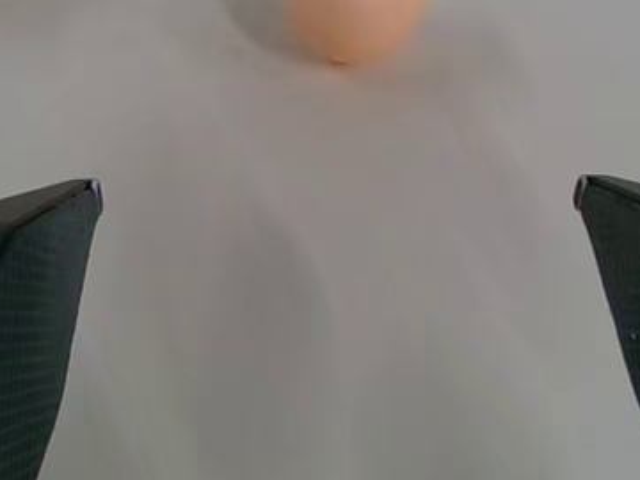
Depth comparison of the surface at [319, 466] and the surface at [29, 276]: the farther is the surface at [319, 466].
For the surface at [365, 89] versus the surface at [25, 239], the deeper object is the surface at [365, 89].
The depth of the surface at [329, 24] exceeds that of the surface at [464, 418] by 3.5 centimeters.
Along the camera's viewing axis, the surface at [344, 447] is 14.5 centimeters out.
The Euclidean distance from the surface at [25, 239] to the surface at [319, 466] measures 8.6 centimeters.
